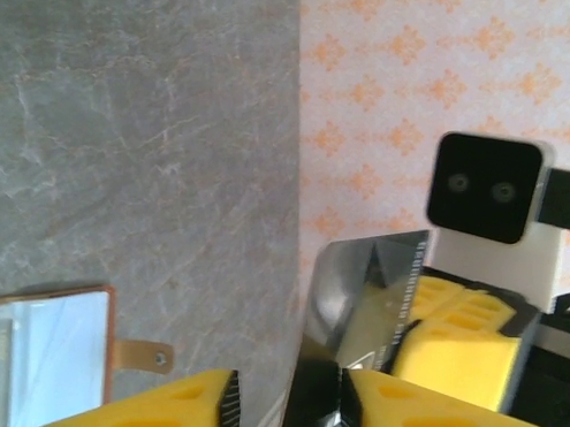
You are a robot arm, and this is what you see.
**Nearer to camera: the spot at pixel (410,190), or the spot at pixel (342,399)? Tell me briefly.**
The spot at pixel (342,399), by the look of it.

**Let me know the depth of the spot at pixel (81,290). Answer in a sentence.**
I'd estimate 30 cm.

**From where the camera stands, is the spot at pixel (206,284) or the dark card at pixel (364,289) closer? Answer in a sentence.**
It's the dark card at pixel (364,289).

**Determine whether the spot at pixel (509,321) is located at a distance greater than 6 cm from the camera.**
yep

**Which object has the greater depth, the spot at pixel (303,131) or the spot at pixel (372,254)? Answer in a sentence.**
The spot at pixel (303,131) sits farther back.

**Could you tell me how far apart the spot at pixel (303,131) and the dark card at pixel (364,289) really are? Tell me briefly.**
About 70 cm apart.

